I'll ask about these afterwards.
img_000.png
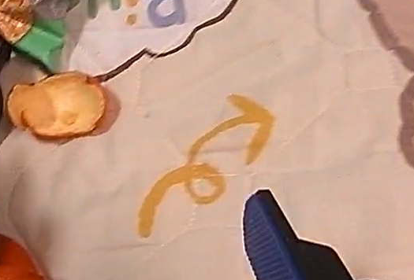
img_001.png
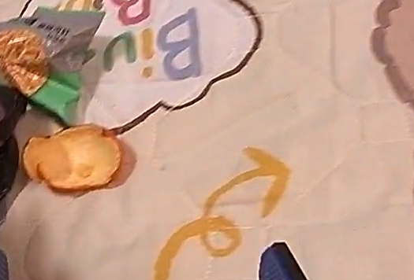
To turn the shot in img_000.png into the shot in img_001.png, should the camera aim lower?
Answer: no
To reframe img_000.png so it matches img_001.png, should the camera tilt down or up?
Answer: up
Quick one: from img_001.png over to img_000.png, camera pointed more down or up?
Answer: down
